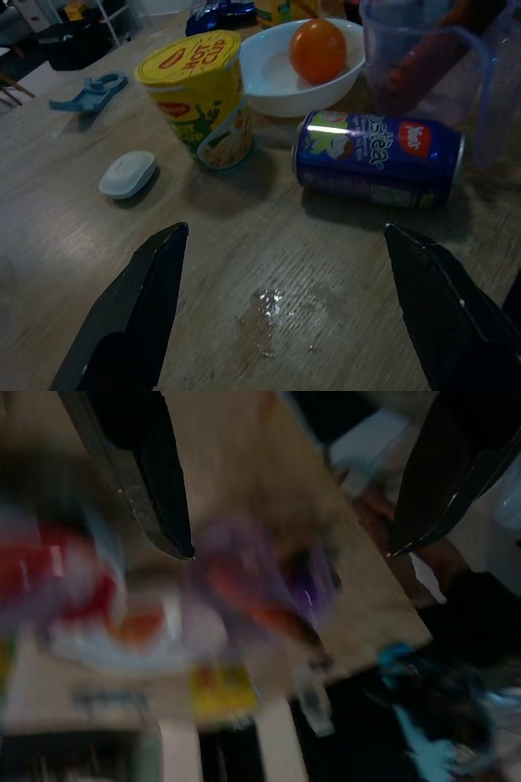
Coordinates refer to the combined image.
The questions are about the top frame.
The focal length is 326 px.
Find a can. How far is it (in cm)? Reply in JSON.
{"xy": [377, 158], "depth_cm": 22.9}
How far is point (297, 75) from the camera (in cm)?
40.0
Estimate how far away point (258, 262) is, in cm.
24.9
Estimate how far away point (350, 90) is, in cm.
35.7
